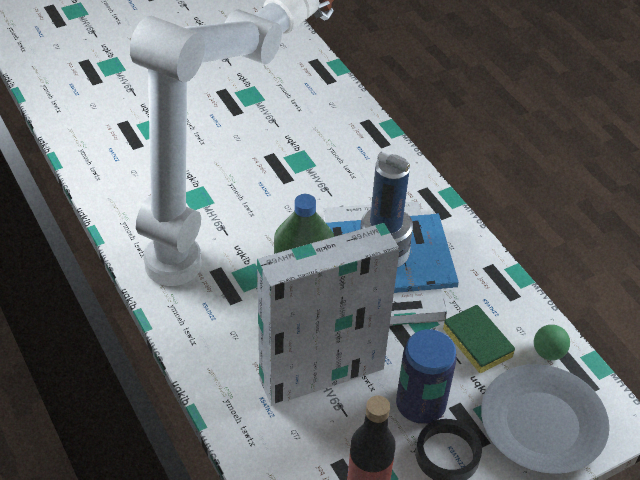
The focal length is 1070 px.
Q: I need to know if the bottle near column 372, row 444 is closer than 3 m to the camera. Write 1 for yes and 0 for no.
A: 1
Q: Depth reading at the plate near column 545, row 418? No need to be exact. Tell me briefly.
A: The plate near column 545, row 418 sits about 1.6 m away.
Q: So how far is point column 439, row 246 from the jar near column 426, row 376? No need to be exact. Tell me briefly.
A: Best guess: 0.3 m.
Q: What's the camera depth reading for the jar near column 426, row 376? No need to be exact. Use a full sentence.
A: The camera is 1.5 m from the jar near column 426, row 376.
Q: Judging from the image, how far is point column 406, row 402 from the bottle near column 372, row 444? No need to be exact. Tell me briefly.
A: Close to 0.2 m.
